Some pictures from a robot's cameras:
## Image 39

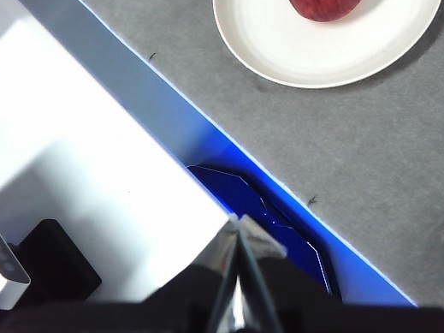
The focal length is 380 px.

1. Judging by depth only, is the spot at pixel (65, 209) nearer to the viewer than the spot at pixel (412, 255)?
no
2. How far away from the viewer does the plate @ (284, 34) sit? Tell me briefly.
Depth: 36.2 cm.
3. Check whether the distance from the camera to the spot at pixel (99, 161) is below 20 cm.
no
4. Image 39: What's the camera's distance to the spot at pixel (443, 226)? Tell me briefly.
Somewhere near 29.7 cm.
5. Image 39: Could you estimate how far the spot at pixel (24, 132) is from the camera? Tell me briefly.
Depth: 43.5 cm.
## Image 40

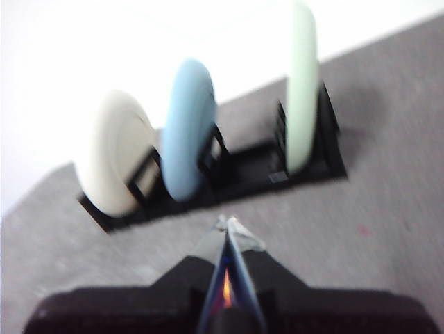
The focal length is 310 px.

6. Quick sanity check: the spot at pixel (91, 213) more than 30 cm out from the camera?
yes
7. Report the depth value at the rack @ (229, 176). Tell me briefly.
Approximately 49.8 cm.
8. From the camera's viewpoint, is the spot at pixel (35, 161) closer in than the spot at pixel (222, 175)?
no
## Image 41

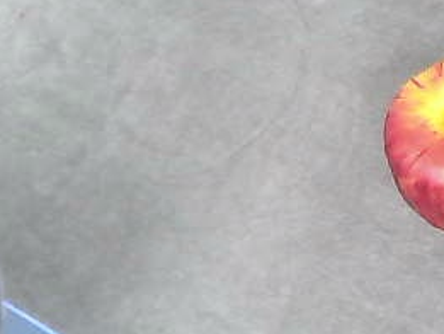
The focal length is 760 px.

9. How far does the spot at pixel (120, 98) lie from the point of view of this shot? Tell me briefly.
Looks like 43.6 cm.
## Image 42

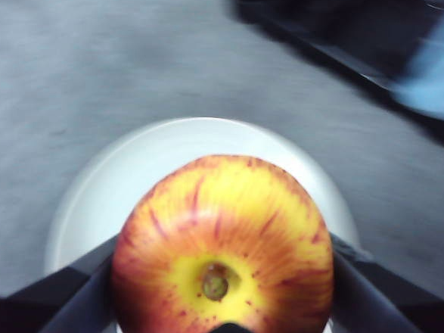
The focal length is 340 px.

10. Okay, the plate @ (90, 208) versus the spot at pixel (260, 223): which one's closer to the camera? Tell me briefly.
Should be the spot at pixel (260, 223).
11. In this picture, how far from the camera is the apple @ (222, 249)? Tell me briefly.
9.7 cm from the camera.
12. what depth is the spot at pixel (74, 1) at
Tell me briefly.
Estimated at 36.6 cm.
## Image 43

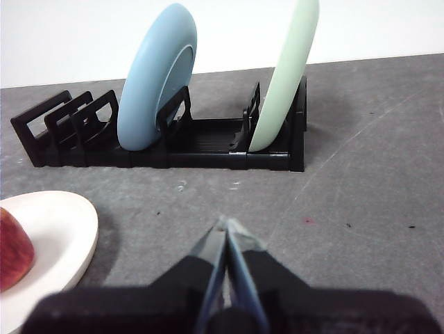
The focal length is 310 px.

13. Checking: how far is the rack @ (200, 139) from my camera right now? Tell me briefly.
Its depth is about 47.3 cm.
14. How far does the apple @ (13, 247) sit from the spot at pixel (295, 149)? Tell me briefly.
Just about 29.8 cm.
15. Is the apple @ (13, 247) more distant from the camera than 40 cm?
no
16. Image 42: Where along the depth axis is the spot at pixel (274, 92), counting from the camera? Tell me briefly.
Estimated at 30.8 cm.
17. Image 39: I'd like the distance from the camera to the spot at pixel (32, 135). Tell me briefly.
It's about 43.0 cm away.
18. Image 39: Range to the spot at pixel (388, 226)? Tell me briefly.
The spot at pixel (388, 226) sits about 30.9 cm away.
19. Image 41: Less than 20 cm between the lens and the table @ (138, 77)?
no
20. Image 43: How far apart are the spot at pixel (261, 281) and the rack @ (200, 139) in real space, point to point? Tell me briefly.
Somewhere around 40.0 cm.
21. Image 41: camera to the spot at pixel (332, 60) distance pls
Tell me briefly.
Roughly 39.9 cm from the viewpoint.
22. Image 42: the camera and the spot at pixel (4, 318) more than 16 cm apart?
no
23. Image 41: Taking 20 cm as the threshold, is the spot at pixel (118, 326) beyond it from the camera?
yes
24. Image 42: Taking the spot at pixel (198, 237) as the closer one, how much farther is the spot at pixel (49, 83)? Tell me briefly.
The spot at pixel (49, 83) sits 23.0 cm further back.
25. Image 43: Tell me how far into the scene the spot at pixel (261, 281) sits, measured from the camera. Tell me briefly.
It's roughly 8.2 cm from the lens.
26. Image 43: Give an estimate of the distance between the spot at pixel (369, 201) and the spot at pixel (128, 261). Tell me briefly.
That's roughly 24.5 cm.
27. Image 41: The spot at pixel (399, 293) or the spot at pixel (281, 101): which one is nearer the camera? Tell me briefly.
The spot at pixel (399, 293), by the look of it.
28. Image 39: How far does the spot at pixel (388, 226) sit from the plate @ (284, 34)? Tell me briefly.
19.7 cm or so.
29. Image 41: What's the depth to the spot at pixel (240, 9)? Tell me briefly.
Looks like 43.1 cm.
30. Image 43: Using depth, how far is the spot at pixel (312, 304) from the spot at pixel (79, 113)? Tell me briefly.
45.4 cm or so.
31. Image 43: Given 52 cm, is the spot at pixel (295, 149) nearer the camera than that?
yes
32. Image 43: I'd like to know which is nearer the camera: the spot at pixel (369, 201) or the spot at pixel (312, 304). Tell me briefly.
That's the spot at pixel (312, 304).
